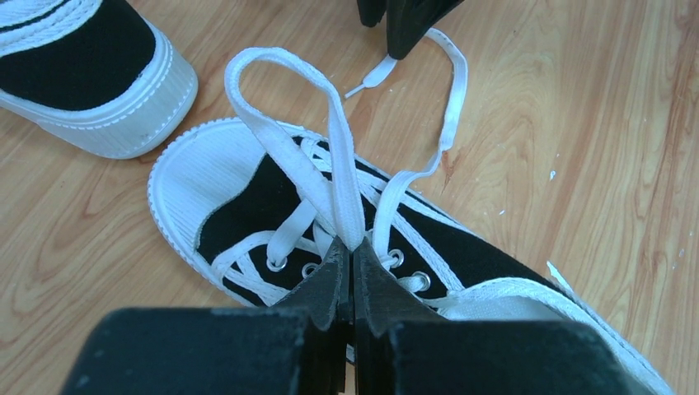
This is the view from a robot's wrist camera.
If the hand keeps moving straight where it points, how far until the fingertips are level with the shoe at (98, 80), in cm?

About 6.1 cm

